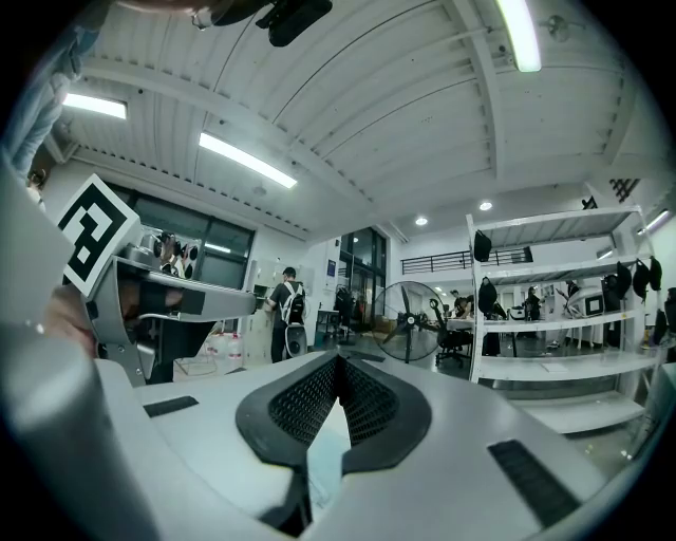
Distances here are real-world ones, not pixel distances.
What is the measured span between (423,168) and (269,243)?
3.013 m

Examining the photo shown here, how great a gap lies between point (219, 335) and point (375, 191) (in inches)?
129.88

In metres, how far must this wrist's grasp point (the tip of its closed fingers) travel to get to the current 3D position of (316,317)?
3.382

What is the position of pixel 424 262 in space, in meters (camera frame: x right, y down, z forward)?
(4.003, -0.570, 7.004)

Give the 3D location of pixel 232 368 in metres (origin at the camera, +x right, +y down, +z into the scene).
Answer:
(-1.609, 1.417, 1.949)

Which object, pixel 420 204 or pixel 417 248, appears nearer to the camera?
pixel 420 204

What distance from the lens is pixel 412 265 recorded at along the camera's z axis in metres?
7.375

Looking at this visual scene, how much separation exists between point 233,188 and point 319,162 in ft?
5.432

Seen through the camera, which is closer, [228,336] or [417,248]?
[228,336]

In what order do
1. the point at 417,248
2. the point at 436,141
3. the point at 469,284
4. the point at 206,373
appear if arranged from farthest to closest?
the point at 417,248 > the point at 469,284 > the point at 206,373 > the point at 436,141

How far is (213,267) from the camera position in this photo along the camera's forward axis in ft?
8.433

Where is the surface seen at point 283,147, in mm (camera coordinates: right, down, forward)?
(-598, -1369, 1397)

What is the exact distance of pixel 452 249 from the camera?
6.069 m

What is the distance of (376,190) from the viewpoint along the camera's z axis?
226.2cm

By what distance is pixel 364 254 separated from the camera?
626.7cm

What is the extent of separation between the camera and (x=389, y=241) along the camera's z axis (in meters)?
7.287

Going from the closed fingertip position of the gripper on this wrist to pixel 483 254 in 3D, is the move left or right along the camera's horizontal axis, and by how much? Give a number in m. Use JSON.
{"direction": "right", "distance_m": 1.178}

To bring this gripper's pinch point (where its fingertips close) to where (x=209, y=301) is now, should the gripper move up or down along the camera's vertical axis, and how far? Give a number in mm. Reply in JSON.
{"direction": "up", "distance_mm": 30}

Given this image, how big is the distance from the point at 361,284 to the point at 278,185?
4440mm

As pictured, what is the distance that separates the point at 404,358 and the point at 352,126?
2442 millimetres

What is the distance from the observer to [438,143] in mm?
1301

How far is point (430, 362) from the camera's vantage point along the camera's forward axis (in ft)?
7.488

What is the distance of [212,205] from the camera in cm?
231.8

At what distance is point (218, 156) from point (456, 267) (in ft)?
26.541

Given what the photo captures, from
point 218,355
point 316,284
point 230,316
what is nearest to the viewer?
point 230,316

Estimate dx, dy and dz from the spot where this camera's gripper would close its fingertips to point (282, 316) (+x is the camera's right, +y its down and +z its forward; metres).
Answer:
(-0.759, 0.513, 1.947)

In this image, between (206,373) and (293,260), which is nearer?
(206,373)
